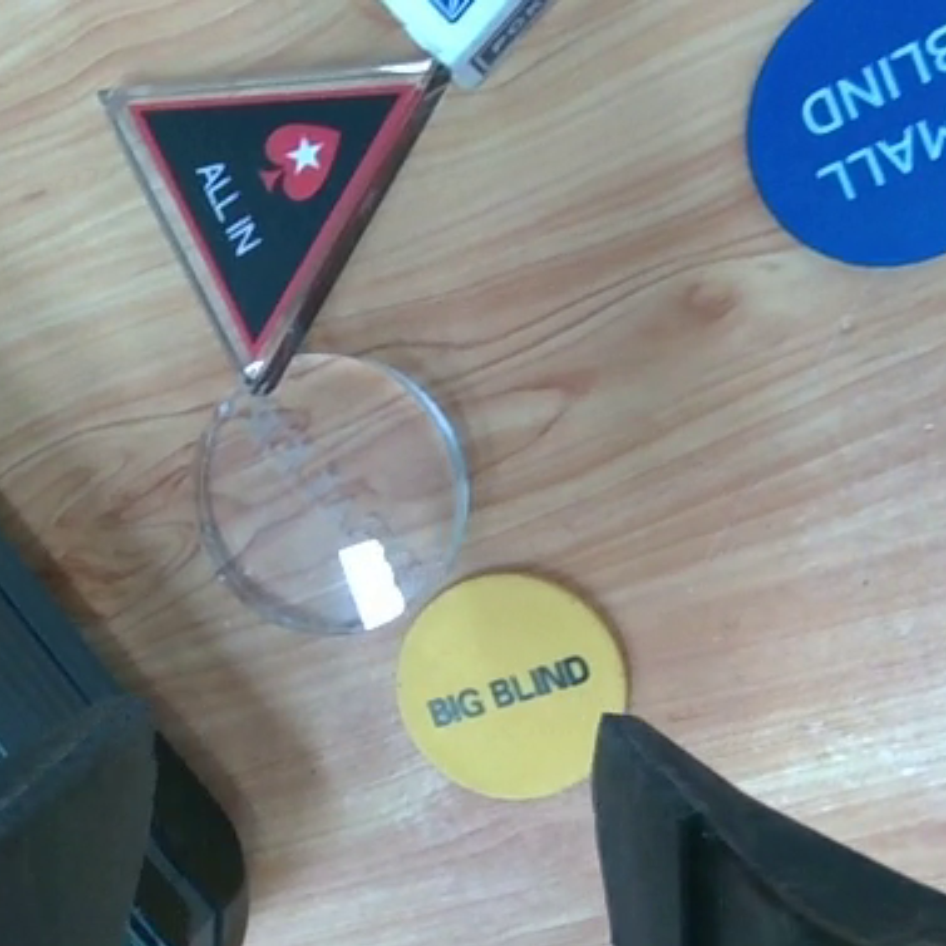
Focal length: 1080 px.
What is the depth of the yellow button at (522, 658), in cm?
23.5
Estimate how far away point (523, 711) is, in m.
0.222
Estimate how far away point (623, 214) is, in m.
0.200
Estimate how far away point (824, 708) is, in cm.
20.9
